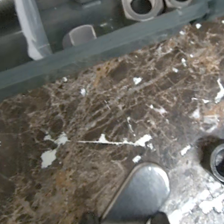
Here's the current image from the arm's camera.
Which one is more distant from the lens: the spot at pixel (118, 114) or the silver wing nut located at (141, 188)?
The spot at pixel (118, 114).
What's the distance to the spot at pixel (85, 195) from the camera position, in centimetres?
Around 16.3 centimetres.
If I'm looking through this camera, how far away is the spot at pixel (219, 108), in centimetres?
Around 16.4 centimetres.
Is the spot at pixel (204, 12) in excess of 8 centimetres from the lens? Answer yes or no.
Yes.
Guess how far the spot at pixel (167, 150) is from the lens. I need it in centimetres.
Around 16.4 centimetres.
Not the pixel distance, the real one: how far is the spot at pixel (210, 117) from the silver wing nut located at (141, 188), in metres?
Around 0.091 metres.
